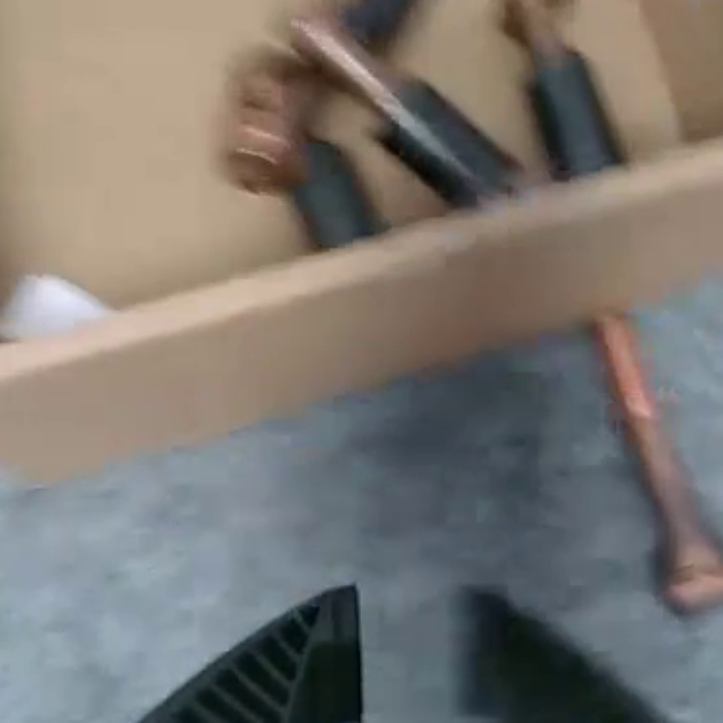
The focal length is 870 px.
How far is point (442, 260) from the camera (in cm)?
15.5
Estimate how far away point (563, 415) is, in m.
0.219
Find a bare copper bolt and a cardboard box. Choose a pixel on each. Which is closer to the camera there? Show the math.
Bare copper bolt: pixel (696, 566), depth ≈ 19.6 cm
Cardboard box: pixel (2, 140), depth ≈ 23.0 cm
Comparison: 19.6 < 23.0
Closer: bare copper bolt
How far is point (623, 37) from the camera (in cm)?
24.4
